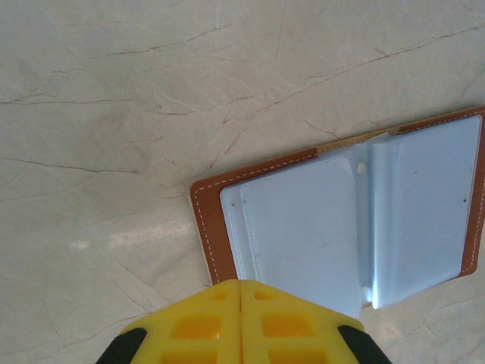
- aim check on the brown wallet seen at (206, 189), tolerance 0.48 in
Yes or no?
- No
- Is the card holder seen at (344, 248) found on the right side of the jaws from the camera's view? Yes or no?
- Yes
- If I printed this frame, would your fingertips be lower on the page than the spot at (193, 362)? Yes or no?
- No.
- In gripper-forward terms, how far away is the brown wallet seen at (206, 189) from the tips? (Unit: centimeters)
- 3.7 cm ahead.
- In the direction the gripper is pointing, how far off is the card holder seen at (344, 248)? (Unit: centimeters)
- Around 4.5 cm forward.
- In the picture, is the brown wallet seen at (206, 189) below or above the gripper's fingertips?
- In the picture, the brown wallet seen at (206, 189) is above the gripper's fingertips.
